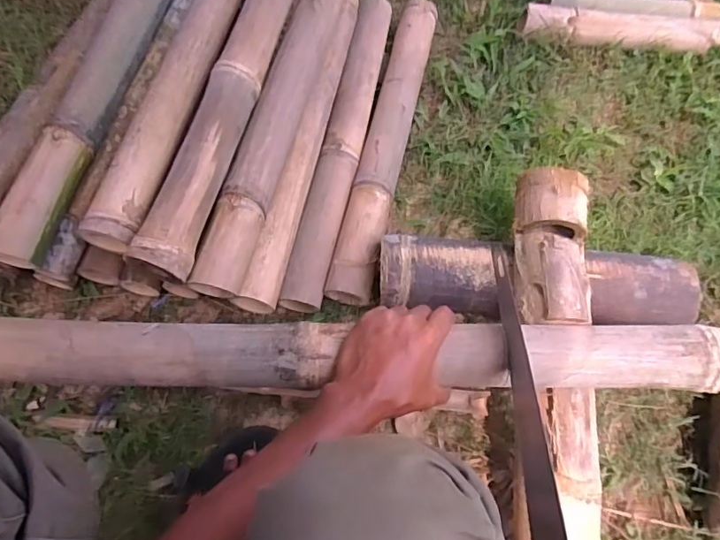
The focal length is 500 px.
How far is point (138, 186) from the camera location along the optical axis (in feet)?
2.065

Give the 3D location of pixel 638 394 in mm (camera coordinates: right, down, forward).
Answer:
(389, 174, 699)

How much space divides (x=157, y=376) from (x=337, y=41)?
613 millimetres

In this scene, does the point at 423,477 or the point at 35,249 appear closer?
the point at 423,477

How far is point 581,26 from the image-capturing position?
931mm

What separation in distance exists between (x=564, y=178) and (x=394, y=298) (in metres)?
0.264

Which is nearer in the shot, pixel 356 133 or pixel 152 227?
pixel 152 227

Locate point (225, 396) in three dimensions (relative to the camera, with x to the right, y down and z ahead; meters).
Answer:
(-0.185, 0.173, 0.694)

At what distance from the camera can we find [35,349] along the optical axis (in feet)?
1.643

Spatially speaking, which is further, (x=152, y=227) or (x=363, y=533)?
(x=152, y=227)

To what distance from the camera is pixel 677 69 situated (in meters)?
0.935

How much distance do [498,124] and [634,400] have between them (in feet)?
1.610

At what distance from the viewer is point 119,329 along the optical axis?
0.518 m

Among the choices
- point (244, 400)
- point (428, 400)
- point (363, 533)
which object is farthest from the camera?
point (244, 400)

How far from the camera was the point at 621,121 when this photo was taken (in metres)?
0.911

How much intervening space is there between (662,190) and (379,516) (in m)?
0.823

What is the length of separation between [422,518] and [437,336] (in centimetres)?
28.1

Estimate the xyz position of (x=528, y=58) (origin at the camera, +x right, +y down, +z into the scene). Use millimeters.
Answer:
(316, -397, 935)

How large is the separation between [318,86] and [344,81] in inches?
2.71

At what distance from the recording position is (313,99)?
2.562 feet

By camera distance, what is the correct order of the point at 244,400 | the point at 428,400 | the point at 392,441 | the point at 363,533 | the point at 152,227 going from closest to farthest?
the point at 363,533 < the point at 392,441 < the point at 428,400 < the point at 152,227 < the point at 244,400

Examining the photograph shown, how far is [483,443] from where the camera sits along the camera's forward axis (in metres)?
0.659

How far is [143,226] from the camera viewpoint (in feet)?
1.968
